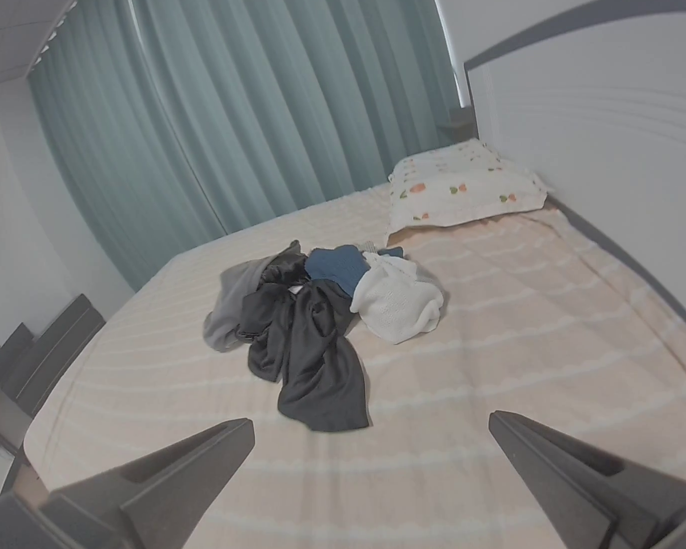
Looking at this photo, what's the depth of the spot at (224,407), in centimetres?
Approx. 40.5 cm
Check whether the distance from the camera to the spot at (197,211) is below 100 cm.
No
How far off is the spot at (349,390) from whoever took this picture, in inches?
Approx. 13.4 in
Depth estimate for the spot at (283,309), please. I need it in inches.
Approx. 19.7 in
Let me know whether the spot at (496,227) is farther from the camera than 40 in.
No
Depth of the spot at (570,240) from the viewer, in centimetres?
Approx. 40.9 cm
